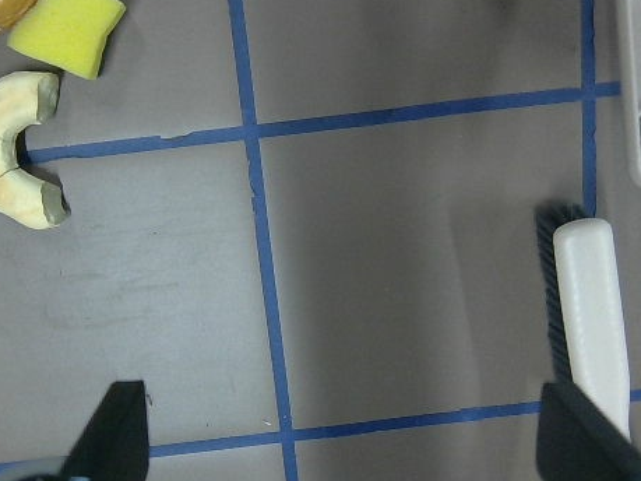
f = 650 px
Of the two, the yellow-green wedge at column 67, row 27 and point column 168, row 302, which is closest to the camera?
=> The yellow-green wedge at column 67, row 27.
Please estimate how far point column 348, row 427 lies from point column 73, row 165.
=> 28.6 cm.
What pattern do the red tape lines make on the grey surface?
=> The tape is blue, not red; it makes a grid.
In this picture, how far from the camera is point column 587, row 185?
=> 48.1 cm.
When you look at this picture and think about how far things are from the camera, which would you say is nearer, the cream crescent slice at column 4, row 153 or point column 458, row 294?
=> The cream crescent slice at column 4, row 153.
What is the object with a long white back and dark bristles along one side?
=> It is a brush.
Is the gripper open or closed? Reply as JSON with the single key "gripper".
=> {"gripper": "open"}
